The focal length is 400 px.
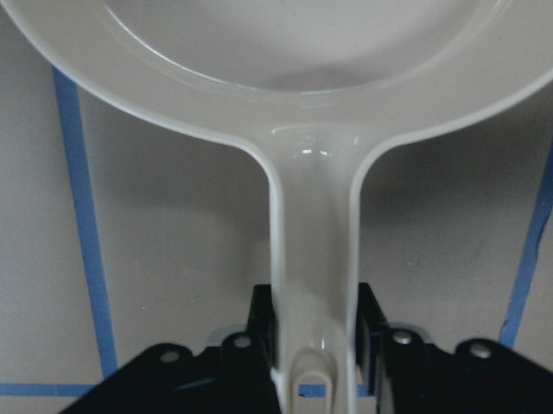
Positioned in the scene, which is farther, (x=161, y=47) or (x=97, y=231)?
(x=97, y=231)

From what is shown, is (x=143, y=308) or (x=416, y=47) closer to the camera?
(x=416, y=47)

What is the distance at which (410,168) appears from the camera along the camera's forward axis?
203 millimetres

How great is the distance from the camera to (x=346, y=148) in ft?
0.504

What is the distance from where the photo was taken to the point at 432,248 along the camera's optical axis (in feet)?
0.718

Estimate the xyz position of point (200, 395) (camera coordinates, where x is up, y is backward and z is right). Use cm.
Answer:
(-4.7, -9.9, -2.0)

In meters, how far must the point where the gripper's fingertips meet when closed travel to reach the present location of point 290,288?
0.010

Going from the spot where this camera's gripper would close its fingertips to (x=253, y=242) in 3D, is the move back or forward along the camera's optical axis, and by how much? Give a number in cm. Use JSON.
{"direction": "forward", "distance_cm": 5.5}

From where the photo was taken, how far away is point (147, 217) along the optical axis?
20.8 cm

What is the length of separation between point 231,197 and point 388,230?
0.085 m

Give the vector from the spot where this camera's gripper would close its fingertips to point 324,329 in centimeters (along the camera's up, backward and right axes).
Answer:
(-1.2, -0.5, 0.5)

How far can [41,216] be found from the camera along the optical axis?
0.675 feet

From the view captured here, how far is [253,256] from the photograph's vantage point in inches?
8.56

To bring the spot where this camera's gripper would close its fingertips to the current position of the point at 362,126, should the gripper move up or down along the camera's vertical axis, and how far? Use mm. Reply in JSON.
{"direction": "up", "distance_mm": 69}

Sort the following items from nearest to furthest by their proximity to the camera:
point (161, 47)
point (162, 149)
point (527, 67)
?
point (527, 67) → point (161, 47) → point (162, 149)

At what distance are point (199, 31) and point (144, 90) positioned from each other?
0.134 ft

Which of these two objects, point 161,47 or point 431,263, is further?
point 431,263

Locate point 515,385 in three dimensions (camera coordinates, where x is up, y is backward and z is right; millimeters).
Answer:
(-40, -90, 52)

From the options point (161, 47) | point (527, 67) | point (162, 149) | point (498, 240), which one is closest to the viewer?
point (527, 67)

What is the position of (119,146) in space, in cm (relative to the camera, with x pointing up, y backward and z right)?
(2.9, -19.5, -7.9)

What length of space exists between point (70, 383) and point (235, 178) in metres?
0.166

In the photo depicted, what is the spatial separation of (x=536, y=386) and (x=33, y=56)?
219 mm

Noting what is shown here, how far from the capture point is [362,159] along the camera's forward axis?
148mm

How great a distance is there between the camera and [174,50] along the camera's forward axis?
0.567ft

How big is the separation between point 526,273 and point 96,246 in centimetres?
23.6

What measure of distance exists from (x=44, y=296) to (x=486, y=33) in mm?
255

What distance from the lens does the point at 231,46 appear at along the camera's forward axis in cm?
17.3
